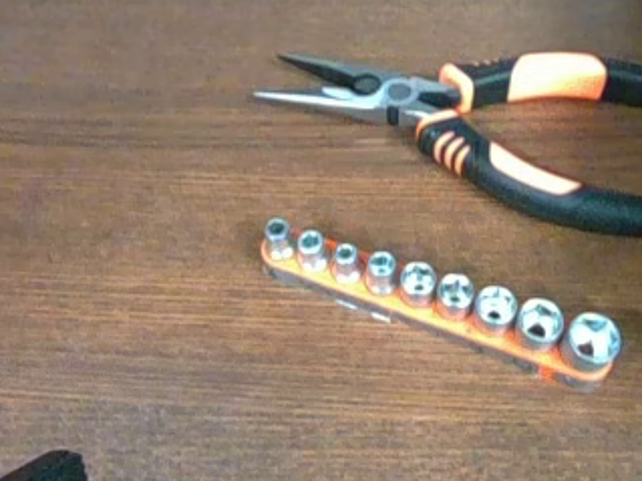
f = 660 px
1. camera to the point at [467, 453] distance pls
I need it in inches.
7.6 in.
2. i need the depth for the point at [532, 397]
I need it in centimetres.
20.0 cm.
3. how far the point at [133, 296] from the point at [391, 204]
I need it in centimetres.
9.8 cm.
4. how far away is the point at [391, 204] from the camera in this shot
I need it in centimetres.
24.8 cm.
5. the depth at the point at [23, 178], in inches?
10.9 in.
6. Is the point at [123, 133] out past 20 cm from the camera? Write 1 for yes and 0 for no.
1
